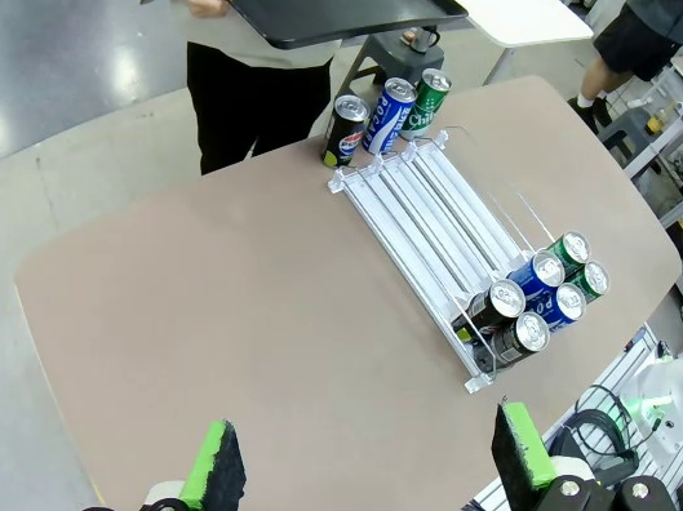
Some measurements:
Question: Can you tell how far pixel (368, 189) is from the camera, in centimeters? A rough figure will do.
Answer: 73

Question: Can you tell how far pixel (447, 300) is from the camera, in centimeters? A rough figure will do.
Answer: 67

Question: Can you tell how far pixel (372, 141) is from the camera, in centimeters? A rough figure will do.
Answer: 75

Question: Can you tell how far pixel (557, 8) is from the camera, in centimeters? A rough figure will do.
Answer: 133

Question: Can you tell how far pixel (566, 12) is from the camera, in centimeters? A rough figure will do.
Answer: 134

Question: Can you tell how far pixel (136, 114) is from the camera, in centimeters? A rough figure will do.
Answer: 178

